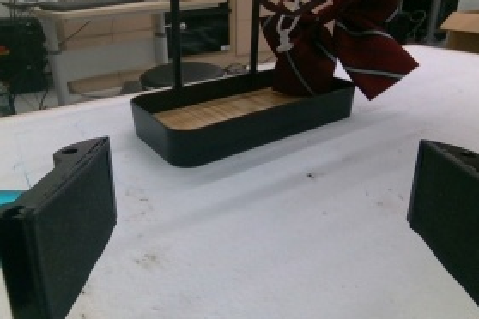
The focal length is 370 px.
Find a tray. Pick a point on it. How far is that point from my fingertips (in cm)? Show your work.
Where the fingertips would meet: pixel (256, 165), depth ≈ 11.4 cm
Tray: pixel (208, 114), depth ≈ 35.0 cm
Forward = object depth - fingertip depth = 35.0 - 11.4 = 23.6 cm
Right of the fingertips ≈ -2.5 cm
Down from the fingertips ≈ -3.3 cm
Distance = √(forward² + right² + down²) = √(23.6² + (-2.5)² + (-3.3)²) = 24.0 cm
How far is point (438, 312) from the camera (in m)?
0.154
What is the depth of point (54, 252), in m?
0.066
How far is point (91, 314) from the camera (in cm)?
15.6
